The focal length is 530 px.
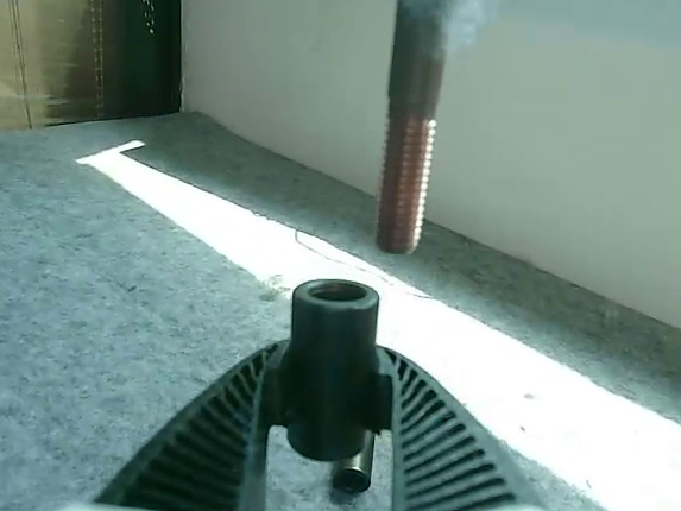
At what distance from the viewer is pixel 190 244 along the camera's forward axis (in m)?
0.449

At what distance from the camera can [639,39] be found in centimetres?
39.2

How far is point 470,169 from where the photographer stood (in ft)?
1.688

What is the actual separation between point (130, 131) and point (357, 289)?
636 mm

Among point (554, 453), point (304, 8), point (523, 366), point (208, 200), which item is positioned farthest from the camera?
point (304, 8)

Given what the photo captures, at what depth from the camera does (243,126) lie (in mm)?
711

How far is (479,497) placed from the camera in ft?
0.259

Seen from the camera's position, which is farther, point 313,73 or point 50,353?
point 313,73

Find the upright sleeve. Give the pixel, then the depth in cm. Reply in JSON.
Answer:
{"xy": [335, 349], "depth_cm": 10.5}

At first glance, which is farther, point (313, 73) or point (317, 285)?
point (313, 73)

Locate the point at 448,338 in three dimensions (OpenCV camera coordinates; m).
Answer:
(0.077, 0.059, 0.380)

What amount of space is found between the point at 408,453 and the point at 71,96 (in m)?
0.729

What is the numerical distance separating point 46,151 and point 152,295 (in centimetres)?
30.4

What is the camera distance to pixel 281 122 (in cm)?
66.3

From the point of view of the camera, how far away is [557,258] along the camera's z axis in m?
0.482

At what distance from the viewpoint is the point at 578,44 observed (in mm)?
421

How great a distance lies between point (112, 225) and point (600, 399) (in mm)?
398

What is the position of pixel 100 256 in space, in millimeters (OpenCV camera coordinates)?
(-183, 0, 416)
